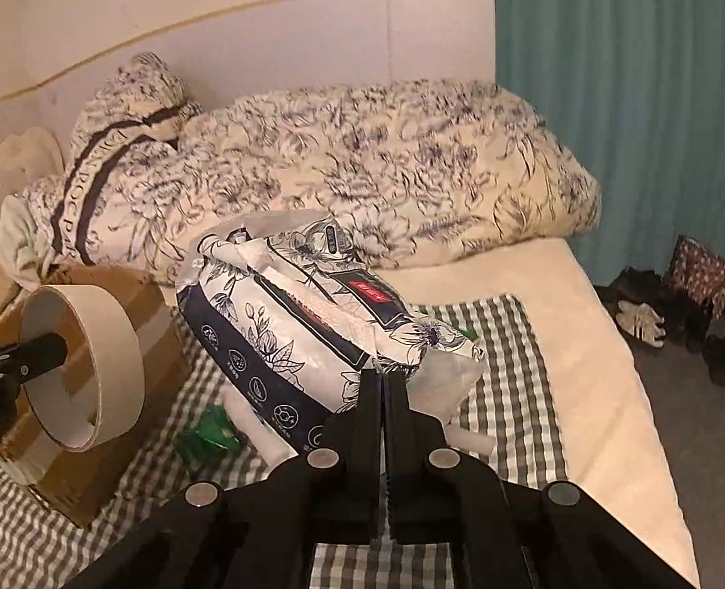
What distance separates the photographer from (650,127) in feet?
3.423

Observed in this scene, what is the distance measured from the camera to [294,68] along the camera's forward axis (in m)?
1.135

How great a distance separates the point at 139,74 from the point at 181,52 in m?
0.322

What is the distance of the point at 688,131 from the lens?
3.304 ft

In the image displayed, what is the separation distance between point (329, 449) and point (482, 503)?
3.7 cm

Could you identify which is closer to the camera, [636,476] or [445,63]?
[636,476]

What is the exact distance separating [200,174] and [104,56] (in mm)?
1217

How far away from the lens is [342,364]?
0.135 meters

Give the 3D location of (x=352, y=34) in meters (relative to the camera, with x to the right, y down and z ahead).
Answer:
(-0.041, -0.828, 1.047)

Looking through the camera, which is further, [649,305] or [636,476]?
[649,305]

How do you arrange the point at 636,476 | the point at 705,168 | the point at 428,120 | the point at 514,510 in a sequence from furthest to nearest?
1. the point at 705,168
2. the point at 428,120
3. the point at 636,476
4. the point at 514,510

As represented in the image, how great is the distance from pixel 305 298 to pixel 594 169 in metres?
1.437

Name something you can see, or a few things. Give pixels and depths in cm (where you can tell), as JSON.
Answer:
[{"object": "checked cloth", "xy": [508, 336], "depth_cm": 46.1}, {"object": "blue-and-white floral tissue pack", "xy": [305, 336], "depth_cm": 13.9}, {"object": "teal curtain", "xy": [695, 109]}]

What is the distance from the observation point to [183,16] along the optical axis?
41.14 inches

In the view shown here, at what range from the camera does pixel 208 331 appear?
15.4 cm

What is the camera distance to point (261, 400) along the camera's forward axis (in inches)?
5.79

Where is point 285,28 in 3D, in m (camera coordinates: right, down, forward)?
(-0.268, -0.879, 1.055)

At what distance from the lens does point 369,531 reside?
0.069m
